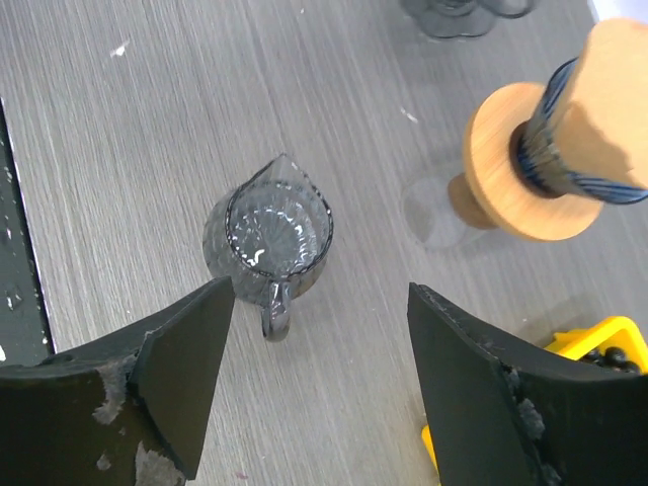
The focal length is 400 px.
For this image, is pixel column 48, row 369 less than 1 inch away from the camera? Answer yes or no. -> no
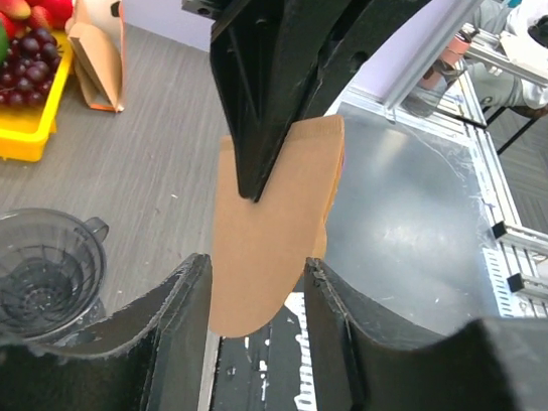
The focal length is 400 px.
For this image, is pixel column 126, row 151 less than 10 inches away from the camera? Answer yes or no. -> no
